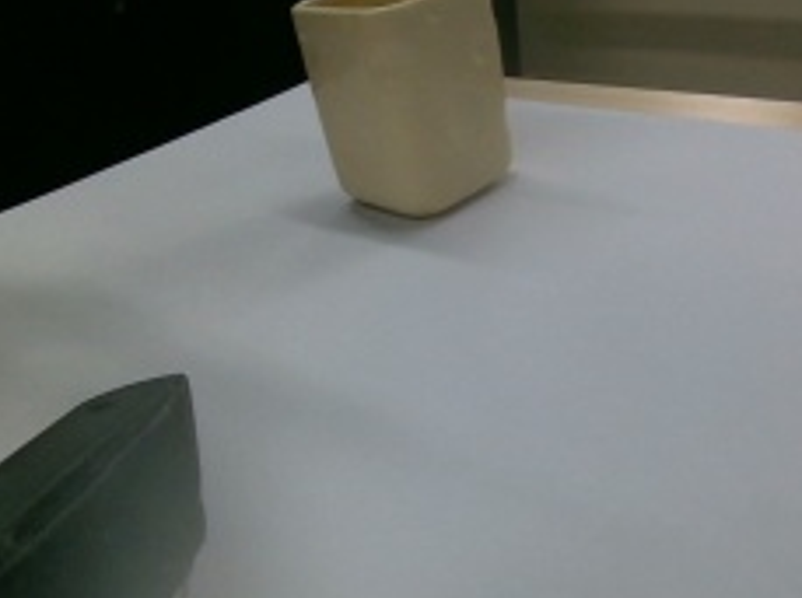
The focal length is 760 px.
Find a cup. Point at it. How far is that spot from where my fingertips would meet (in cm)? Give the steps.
Where the fingertips would meet: at (549, 396), depth ≈ 11.2 cm
Cup: at (401, 43), depth ≈ 35.3 cm
Ahead = object depth − fingertip depth = 35.3 − 11.2 = 24.1 cm
Right of the fingertips ≈ -5.0 cm
Down from the fingertips ≈ -15.0 cm
Total distance = √(ahead² + right² + down²) = √(24.1² + (-5.0)² + (-15.0)²) = 28.8 cm
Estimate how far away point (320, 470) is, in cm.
26.1
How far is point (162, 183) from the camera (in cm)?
53.0
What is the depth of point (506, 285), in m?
0.343
